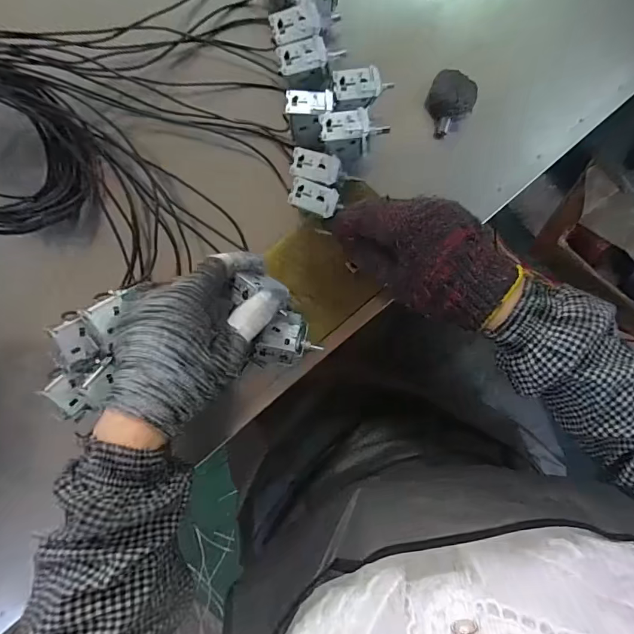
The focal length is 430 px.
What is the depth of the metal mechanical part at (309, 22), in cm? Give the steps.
Endpoints: (272, 34), (340, 16)
Physical size ≈ 5.9 cm
Size in the image = √((340 − 272)² + (34 − 16)²) = 70 px
Depth = focal length × physical size / size in the image = 430 × 5.9 / 70 = 36.2 cm
